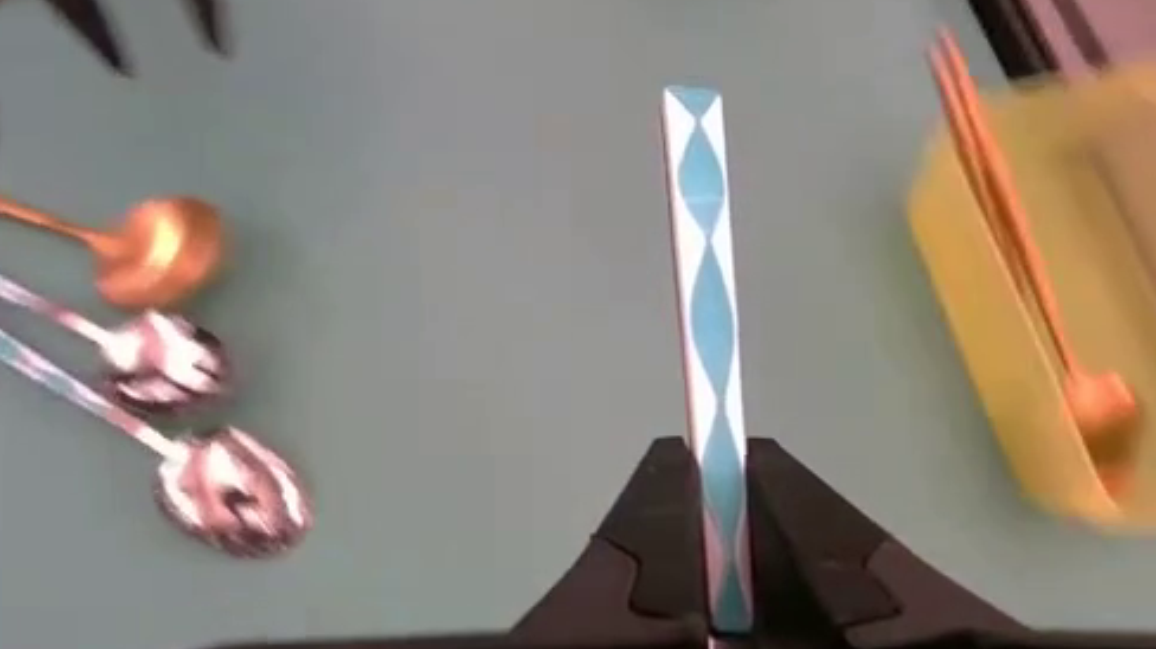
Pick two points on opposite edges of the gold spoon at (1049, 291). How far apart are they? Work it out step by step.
Real size ≈ 19.9 cm
Endpoints: (936, 51), (1131, 466)
Apparent size = sqrt((1131 - 936)^2 + (466 - 51)^2) = 459 px
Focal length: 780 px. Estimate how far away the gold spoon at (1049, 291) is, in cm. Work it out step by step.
Distance from the camera = focal length * real size / apparent size = 780 * 19.9 / 459 = 33.8 cm
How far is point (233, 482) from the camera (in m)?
0.27
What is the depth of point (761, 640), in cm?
8.5
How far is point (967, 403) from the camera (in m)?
0.36
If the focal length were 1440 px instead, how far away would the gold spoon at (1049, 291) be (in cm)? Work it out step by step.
Distance from the camera = focal length * real size / apparent size = 1440 * 19.9 / 459 = 62.4 cm
